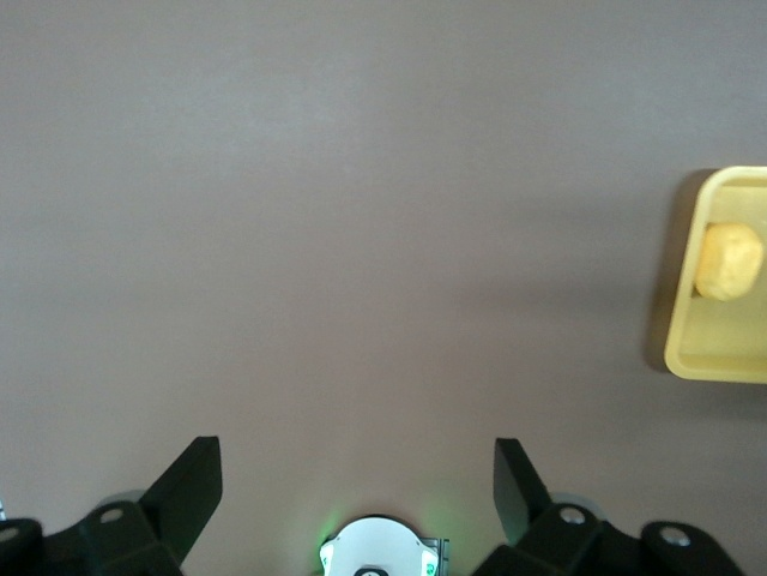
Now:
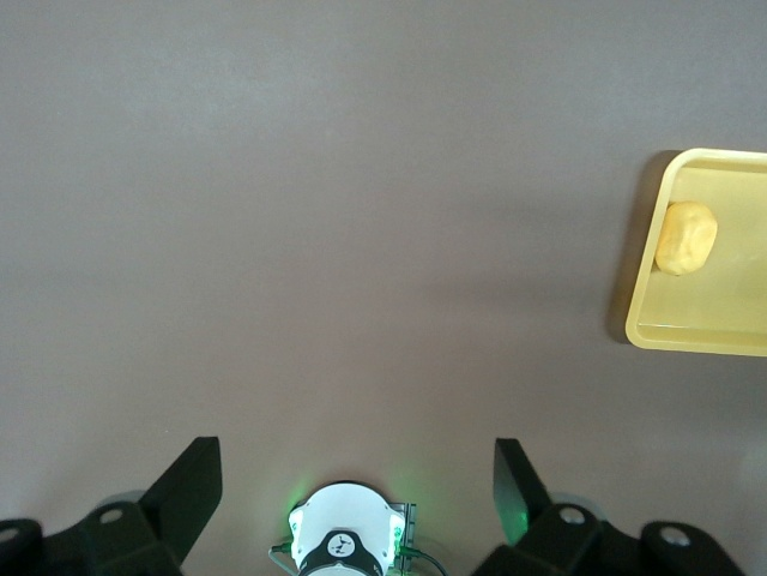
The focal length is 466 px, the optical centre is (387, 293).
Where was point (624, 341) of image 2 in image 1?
[665, 370]
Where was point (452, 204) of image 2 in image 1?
[475, 234]
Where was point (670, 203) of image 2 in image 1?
[708, 225]
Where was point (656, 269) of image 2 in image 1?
[696, 294]
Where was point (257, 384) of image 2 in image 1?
[285, 417]
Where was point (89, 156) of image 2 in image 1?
[122, 200]
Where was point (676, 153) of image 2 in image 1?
[713, 171]
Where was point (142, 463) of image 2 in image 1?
hidden
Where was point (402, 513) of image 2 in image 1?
[434, 548]
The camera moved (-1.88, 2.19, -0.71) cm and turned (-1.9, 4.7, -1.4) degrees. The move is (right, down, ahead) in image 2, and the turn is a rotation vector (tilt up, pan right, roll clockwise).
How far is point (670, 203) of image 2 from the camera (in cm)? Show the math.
Same point in image 1: (708, 225)
Lens distortion: small
Corrected for the turn = (708, 225) rotated by (1.9, -4.7, 1.4) degrees = (658, 220)
Shift in y = 220 − 203 = 17 px
Pixels from centre = 220 − 293 = -73 px
Depth = (focal length × move down − pixels from centre × move ahead) ÷ shift = (466 × 2.19 − (-73) × (-0.71)) ÷ 17 = (1020.54 − 51.83) ÷ 17 = 968.71 ÷ 17 = 57.0 cm
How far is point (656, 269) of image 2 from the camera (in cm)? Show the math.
Same point in image 1: (696, 294)
Lens distortion: small
Corrected for the turn = (696, 294) rotated by (1.9, -4.7, 1.4) degrees = (644, 286)
Shift in y = 286 − 269 = 17 px
Pixels from centre = 286 − 293 = -7 px
Depth = (focal length × move down − pixels from centre × move ahead) ÷ shift = (466 × 2.19 − (-7) × (-0.71)) ÷ 17 = (1020.54 − 4.97) ÷ 17 = 1015.57 ÷ 17 = 59.7 cm
